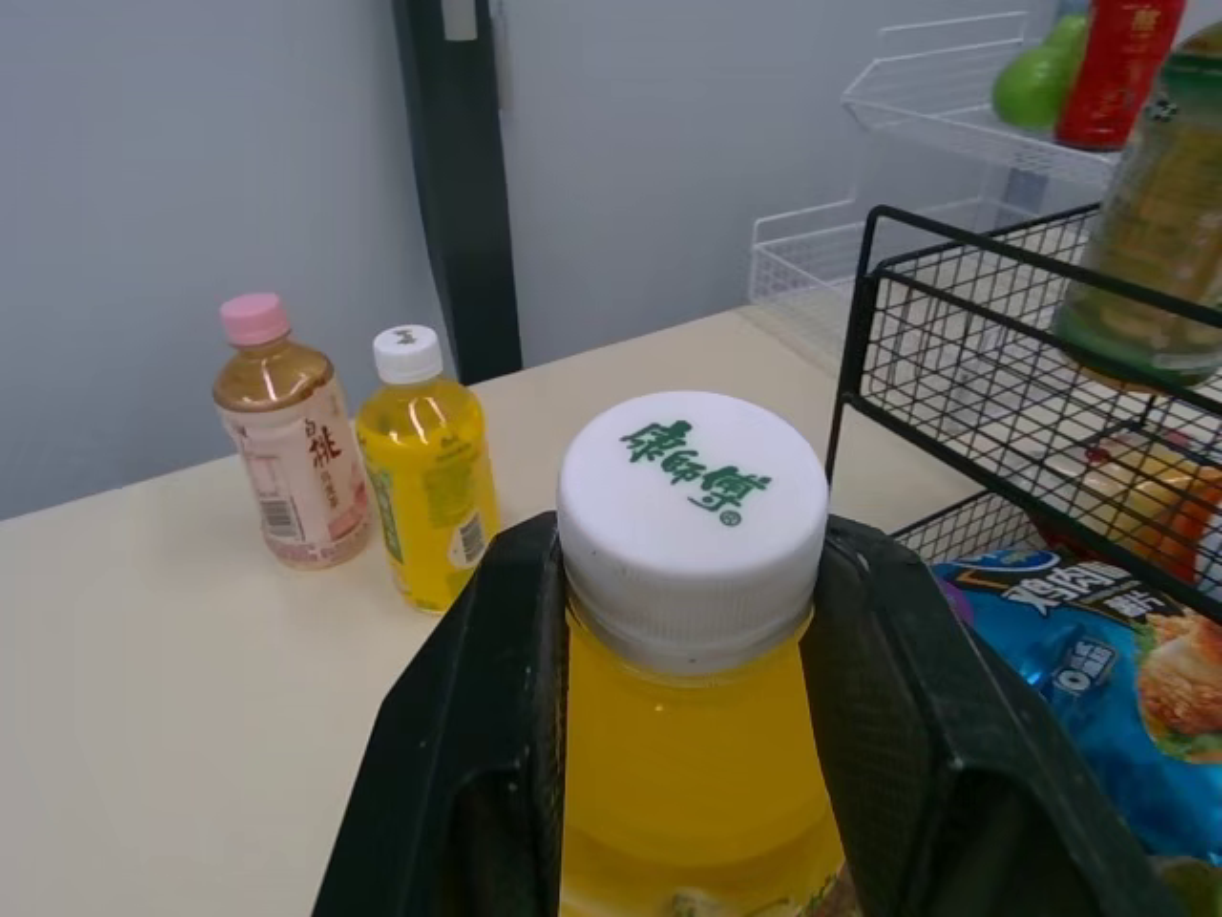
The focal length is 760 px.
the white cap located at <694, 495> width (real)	28 mm
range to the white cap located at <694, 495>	81 mm
